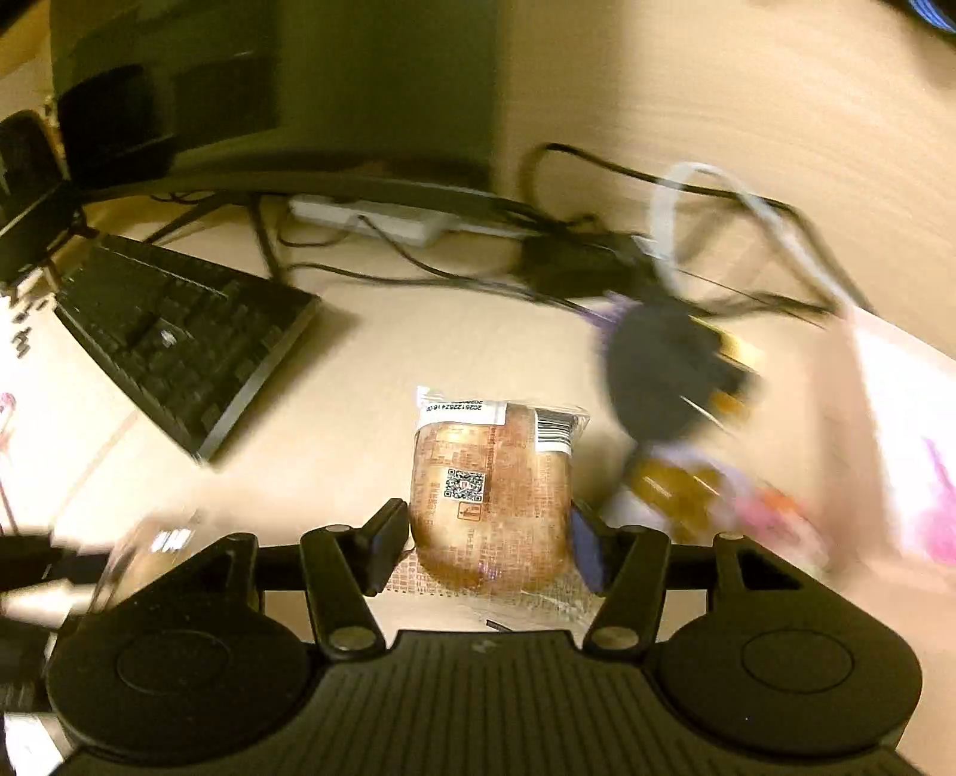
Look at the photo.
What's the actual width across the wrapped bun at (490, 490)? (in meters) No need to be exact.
Roughly 0.05 m.
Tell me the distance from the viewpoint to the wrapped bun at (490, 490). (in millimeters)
About 131 mm from the camera.
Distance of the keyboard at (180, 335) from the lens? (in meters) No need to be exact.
0.27 m from the camera.
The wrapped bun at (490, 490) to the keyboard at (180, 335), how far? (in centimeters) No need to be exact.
Roughly 27 cm in a straight line.
